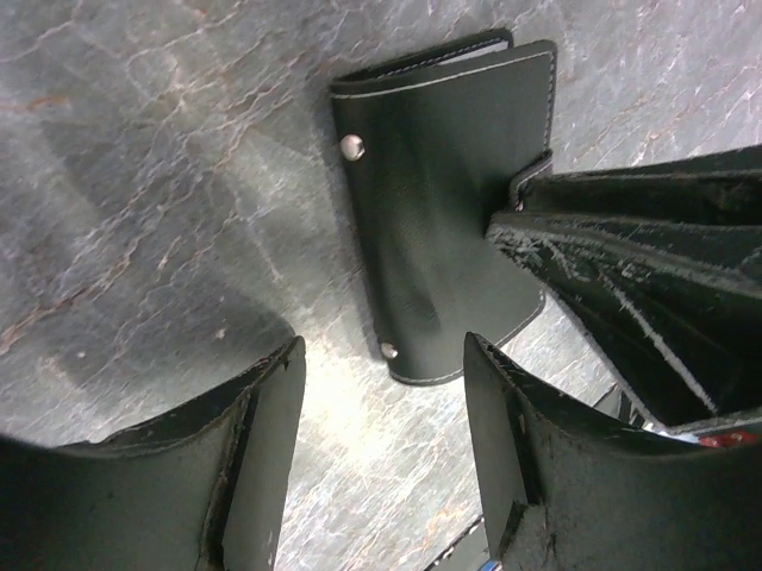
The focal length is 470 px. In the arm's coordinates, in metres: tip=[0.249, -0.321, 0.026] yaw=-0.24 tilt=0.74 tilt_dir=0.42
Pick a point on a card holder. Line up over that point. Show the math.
Card holder: at (441, 124)
Going straight down, the gripper lands at: (351, 325)
Gap right in the image ≈ 0.020 m
Gap up in the image ≈ 0.067 m
Image right, in the arm's axes = (cos(yaw), sin(yaw)) = (cos(-0.24), sin(-0.24)) = (0.971, -0.238)
Image up, in the arm's axes = (-sin(yaw), cos(yaw)) = (0.238, 0.971)
Move = gap right * image right + gap up * image up = 0.020 * (0.971, -0.238) + 0.067 * (0.238, 0.971) = (0.035, 0.060) m
Target = tip + move = (0.249, -0.321) + (0.035, 0.060) = (0.284, -0.261) m
Length of the move = sqrt(0.035^2 + 0.060^2) = 0.069 m
Already lined up (within 0.02 m)? 0.069 >= 0.02, so no
